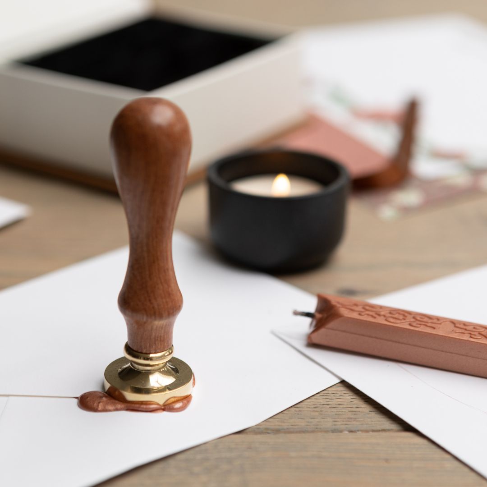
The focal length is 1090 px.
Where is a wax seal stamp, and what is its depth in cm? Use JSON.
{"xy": [149, 258], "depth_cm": 30.8}
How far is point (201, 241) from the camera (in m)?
0.437
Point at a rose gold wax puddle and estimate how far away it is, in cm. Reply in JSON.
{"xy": [125, 406], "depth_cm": 32.7}
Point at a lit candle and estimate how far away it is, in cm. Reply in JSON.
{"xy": [276, 186], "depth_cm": 41.2}
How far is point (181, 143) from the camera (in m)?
0.291
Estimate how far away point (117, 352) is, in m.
0.353
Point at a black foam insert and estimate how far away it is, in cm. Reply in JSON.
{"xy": [147, 53], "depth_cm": 56.7}
